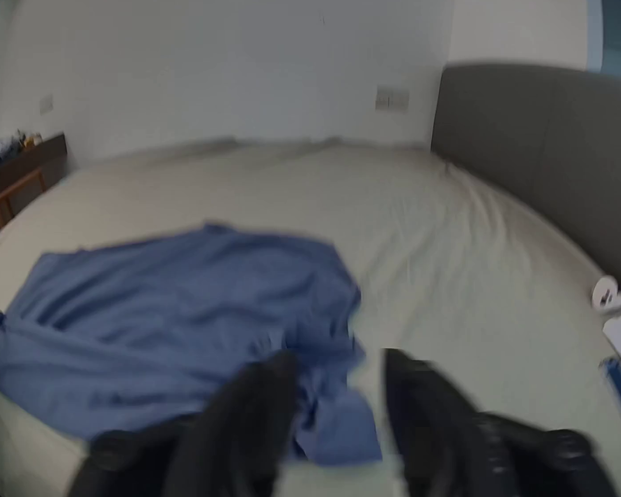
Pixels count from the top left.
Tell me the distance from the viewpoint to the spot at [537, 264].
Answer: ~37 centimetres
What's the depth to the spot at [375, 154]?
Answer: ~98 centimetres
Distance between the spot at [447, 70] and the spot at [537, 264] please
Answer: ~109 centimetres
